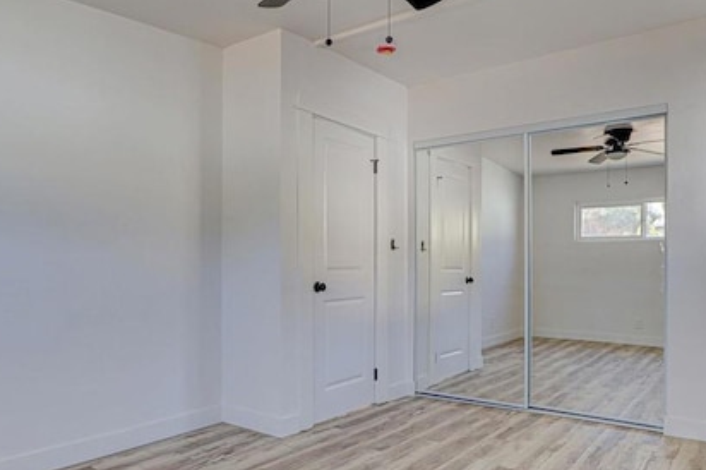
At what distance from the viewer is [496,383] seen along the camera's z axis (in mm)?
4596

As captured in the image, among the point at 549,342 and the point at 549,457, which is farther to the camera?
the point at 549,342

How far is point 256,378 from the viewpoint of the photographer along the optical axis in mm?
3653

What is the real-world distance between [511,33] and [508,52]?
0.35 m

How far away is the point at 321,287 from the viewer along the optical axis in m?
3.85

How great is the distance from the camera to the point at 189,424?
11.7ft

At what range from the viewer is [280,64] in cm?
366

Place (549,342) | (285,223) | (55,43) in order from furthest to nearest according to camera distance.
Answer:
(549,342) > (285,223) > (55,43)

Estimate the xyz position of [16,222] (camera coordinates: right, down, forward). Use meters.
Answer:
(-1.77, -0.07, 2.80)

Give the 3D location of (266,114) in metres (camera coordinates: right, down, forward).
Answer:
(-0.58, -0.79, 3.70)

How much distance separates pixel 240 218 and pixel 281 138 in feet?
2.02

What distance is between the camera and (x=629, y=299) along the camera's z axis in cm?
426

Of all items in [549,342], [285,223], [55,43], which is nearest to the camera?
[55,43]

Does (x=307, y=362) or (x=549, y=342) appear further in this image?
(x=549, y=342)

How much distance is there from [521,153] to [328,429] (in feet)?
8.27

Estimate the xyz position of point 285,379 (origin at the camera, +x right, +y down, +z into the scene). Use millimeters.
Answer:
(-445, 941, 3563)

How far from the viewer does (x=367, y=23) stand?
3.63 meters

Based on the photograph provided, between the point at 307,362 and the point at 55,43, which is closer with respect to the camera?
the point at 55,43

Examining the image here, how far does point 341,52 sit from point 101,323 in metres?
2.48

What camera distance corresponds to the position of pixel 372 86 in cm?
451

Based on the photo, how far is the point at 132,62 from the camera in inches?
135

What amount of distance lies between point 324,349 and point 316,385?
0.25m

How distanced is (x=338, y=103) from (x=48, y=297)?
92.6 inches
